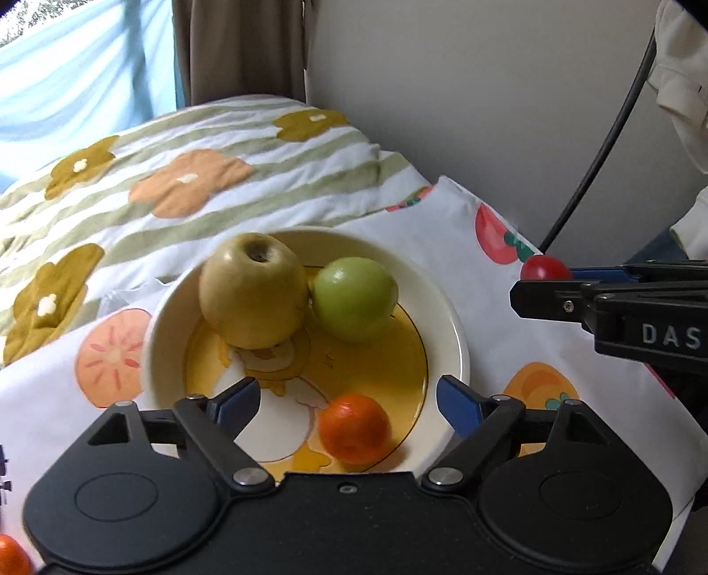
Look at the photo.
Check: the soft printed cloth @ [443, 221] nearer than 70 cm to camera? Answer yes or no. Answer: yes
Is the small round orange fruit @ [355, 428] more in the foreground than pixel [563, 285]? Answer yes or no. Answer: no
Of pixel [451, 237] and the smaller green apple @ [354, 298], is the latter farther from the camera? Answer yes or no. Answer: no
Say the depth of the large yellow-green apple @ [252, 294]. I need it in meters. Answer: Close to 0.180 m.
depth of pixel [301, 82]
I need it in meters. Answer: About 1.122 m from the camera.
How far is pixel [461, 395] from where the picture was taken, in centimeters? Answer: 11.9 cm or so.
